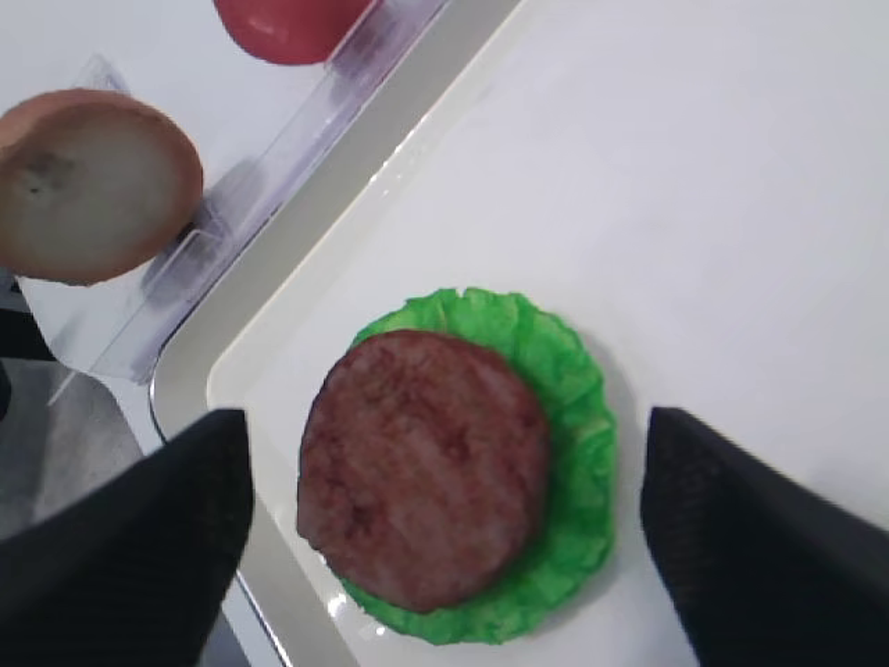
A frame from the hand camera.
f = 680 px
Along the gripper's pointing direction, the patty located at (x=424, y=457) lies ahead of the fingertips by 75 mm.
